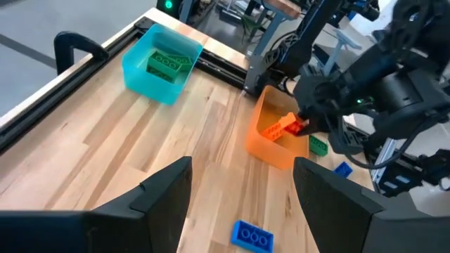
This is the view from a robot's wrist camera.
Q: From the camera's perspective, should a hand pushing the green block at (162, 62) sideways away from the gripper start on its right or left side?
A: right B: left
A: A: right
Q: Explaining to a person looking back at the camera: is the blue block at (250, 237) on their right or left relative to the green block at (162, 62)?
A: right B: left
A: B: left
